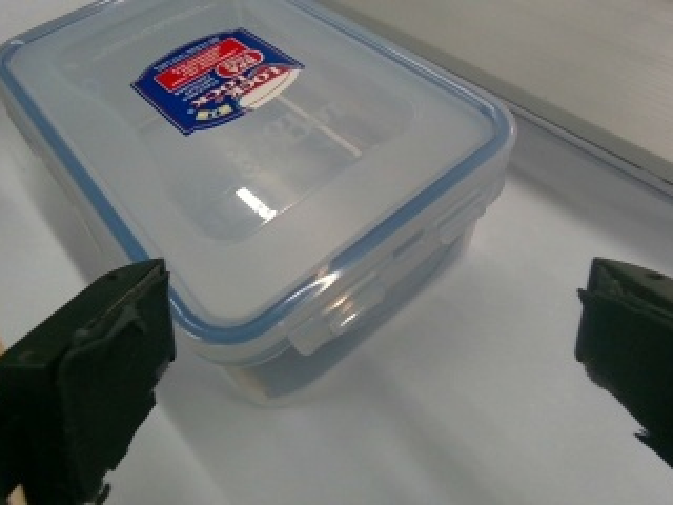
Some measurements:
Prompt: Which one is less deep in the scene, the container at x=251, y=177 or point x=215, y=299?
Response: point x=215, y=299

Prompt: Which one is less deep in the scene, point x=278, y=405 or point x=545, y=104?
Response: point x=278, y=405

Prompt: Which one is less deep in the scene, point x=619, y=230 or point x=413, y=480?
Response: point x=413, y=480

Prompt: Let me check the distance from the container at x=251, y=177 to point x=413, y=480. I need it in inches. Digits only.
Response: 4.5

Prompt: How much is the distance from point x=278, y=405 to point x=215, y=299 in inches? Digits only.
Response: 2.5

